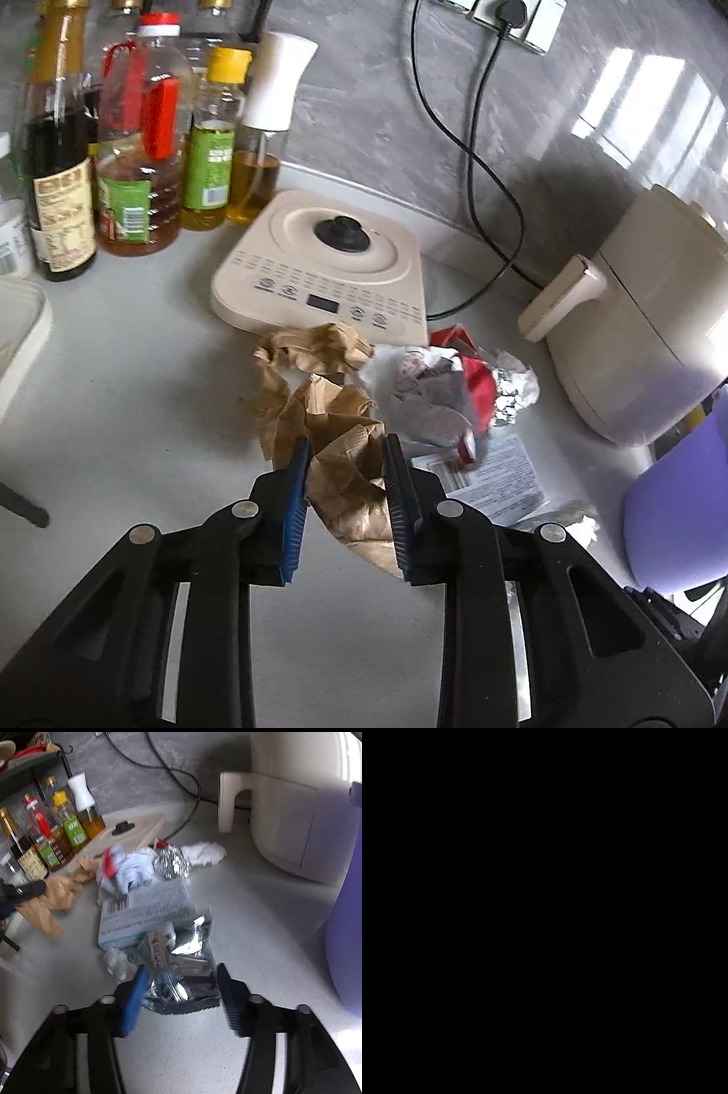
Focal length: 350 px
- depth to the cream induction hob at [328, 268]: 28.2 centimeters
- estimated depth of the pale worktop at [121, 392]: 17.7 centimeters
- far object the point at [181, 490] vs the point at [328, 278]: the point at [328, 278]
